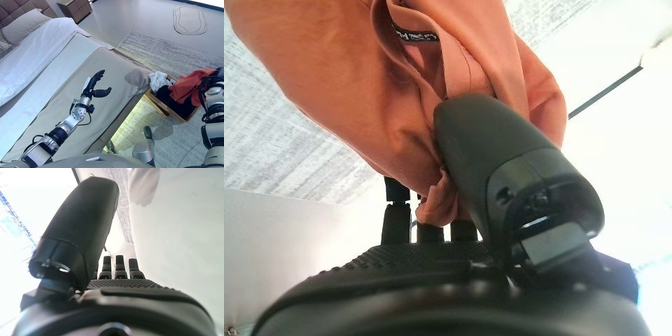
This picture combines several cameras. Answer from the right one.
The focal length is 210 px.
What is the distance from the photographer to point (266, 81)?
0.71 m
